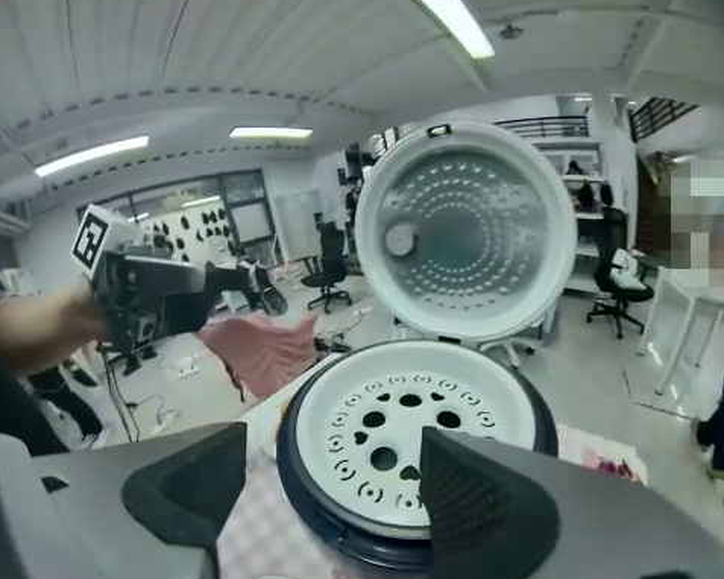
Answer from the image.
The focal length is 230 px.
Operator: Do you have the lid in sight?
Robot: yes
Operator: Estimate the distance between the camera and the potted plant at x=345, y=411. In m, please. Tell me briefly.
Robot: The camera can't see the potted plant from here.
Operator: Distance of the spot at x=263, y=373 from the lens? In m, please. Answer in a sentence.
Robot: The distance between the lens and the spot at x=263, y=373 is 1.20m.
